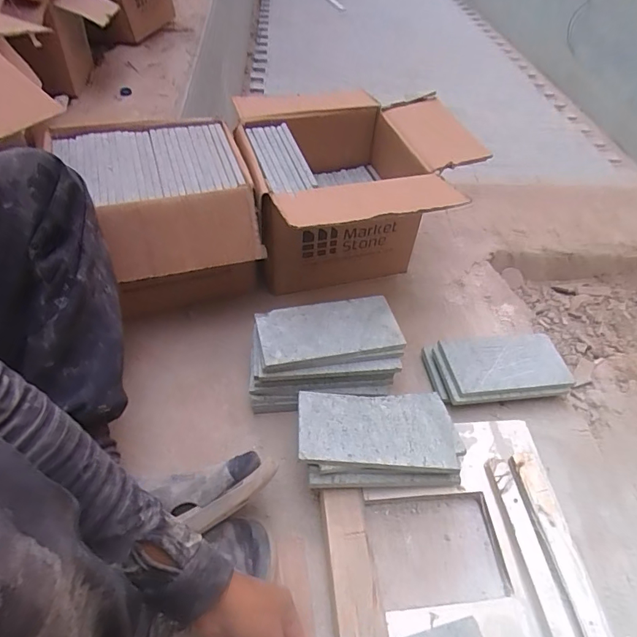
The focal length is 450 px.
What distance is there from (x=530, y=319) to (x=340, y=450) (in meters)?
0.522

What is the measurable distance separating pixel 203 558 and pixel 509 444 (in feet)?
1.460

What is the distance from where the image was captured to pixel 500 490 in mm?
566

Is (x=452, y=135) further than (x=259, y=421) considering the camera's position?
Yes

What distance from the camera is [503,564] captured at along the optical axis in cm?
53.3

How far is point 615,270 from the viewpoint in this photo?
3.286 feet

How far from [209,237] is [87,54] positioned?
1.100 m

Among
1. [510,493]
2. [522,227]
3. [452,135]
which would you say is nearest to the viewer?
[510,493]

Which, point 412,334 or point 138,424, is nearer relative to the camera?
point 138,424

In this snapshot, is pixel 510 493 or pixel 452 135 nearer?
pixel 510 493

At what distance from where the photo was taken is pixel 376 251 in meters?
0.818

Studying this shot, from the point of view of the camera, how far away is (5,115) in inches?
21.69

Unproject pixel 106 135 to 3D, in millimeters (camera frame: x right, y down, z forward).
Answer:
(-341, -294, 744)

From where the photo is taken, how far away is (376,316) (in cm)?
66.4

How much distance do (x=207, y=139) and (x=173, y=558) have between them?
0.642 meters

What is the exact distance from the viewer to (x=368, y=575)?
498 mm

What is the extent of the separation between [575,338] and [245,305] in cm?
66.2

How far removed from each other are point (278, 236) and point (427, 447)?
15.48 inches

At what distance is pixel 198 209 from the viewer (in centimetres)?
65.0

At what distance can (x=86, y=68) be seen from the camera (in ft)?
4.483

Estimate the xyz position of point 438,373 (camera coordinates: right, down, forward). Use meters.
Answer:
(0.187, 0.085, 0.696)

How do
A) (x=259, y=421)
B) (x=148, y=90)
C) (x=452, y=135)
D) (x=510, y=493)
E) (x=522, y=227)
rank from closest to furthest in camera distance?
(x=510, y=493) < (x=259, y=421) < (x=452, y=135) < (x=522, y=227) < (x=148, y=90)

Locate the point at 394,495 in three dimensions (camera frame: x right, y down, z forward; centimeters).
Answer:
(9.7, 22.7, 56.8)
